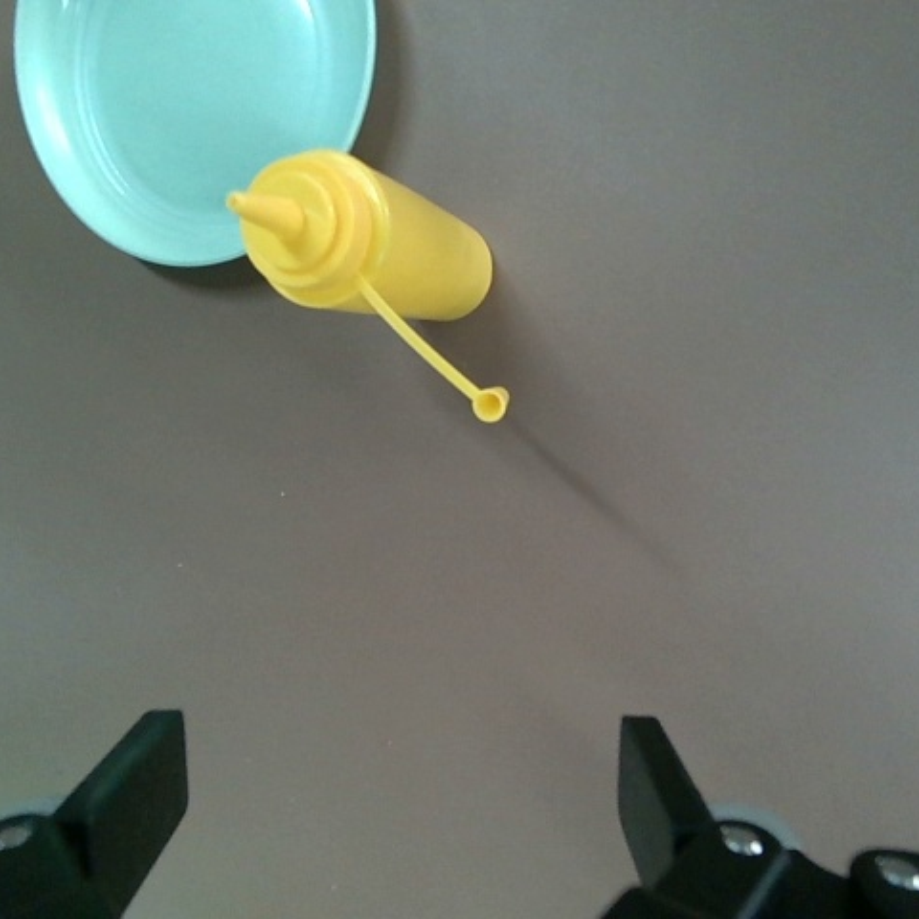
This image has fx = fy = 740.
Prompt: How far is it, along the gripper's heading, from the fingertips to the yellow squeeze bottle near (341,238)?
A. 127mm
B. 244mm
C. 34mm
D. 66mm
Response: D.

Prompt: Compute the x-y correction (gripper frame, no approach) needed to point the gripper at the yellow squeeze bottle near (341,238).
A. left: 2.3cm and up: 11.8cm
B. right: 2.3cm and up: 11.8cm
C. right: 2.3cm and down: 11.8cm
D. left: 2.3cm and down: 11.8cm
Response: A.

